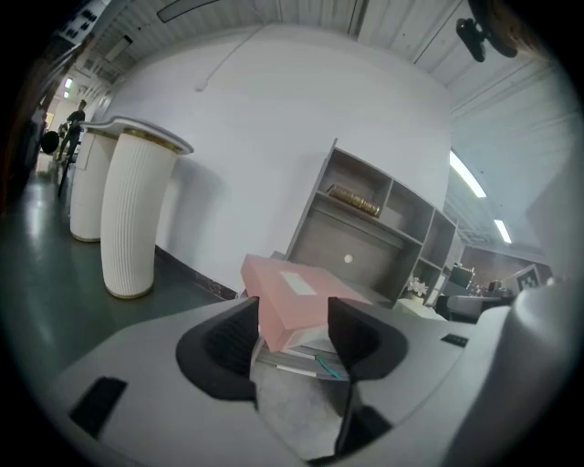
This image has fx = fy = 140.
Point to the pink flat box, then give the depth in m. 294,296, 0.246 meters
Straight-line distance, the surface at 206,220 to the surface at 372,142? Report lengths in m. 1.054 meters
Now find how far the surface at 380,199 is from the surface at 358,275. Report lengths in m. 0.416 meters
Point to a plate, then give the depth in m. plate not visible
